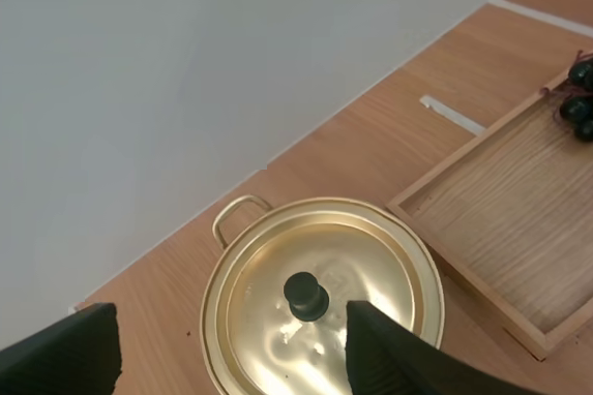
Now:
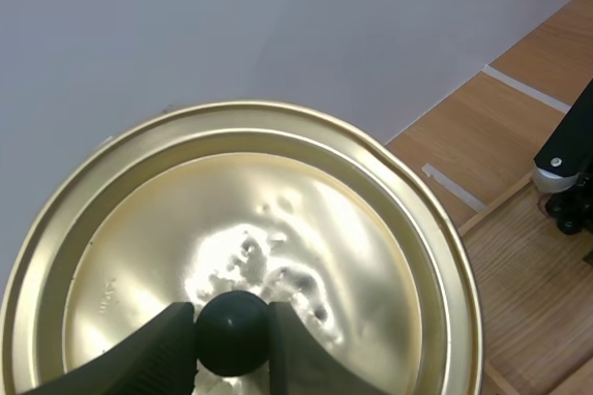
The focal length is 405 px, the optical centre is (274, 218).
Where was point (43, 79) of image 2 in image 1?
out of view
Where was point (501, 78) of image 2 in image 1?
[509, 7]
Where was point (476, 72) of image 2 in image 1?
[482, 4]
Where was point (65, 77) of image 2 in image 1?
out of view
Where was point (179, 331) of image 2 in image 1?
on the gripper
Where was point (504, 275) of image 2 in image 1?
[511, 198]
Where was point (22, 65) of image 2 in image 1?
out of view
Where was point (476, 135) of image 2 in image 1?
[480, 64]
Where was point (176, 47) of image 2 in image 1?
out of view
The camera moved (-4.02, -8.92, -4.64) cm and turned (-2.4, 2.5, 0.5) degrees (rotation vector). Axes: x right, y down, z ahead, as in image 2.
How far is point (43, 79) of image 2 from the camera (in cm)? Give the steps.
In image 1: out of view, so can't triangulate
Estimated depth ≈ 24.1 cm
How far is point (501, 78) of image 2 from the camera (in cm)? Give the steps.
In image 1: (509, 7)
Lens distortion: small
Without the rotation = (509, 7) rotated by (2.4, -2.5, -0.5) degrees = (489, -12)
Parallax in y = -12 - 78 = -90 px
Pixels from centre = -12 - 218 = -230 px
Depth = (focal length * move down - pixels from centre * move ahead) / parallax = (405 * (-8.92) - (-230) * (-4.64)) / (-90) = (-3612.6 - 1067.2) / (-90) = -4679.8 / (-90) = 52.0 cm
